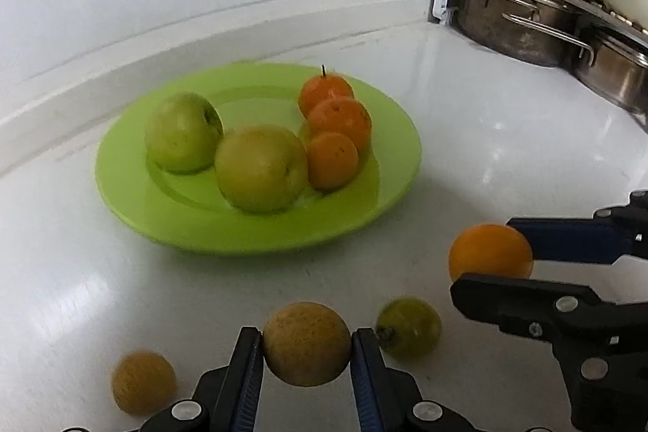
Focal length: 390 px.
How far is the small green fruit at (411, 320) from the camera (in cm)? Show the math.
Actual size ≈ 2.7 cm
Opposite edges: (393, 357), (422, 300)
Size in pixels = √((422 − 393)² + (357 − 300)²) = 64 px
Distance = focal length × actual size / size in pixels = 390 × 2.7 / 64 = 16.5 cm
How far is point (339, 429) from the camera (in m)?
0.145
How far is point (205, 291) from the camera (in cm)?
18.9
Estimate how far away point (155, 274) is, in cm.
19.5
